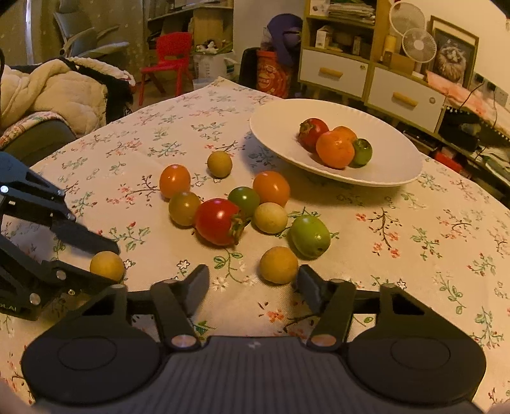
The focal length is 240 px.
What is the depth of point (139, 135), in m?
0.32
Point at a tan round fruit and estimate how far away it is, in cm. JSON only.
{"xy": [107, 266], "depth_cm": 14.1}
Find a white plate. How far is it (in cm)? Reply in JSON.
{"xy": [398, 172], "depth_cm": 21.7}
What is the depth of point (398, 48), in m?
0.80
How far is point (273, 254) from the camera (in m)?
0.15
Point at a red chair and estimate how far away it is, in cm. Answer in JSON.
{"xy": [169, 60], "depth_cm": 136.5}
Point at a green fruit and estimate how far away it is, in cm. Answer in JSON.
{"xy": [310, 236], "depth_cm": 16.4}
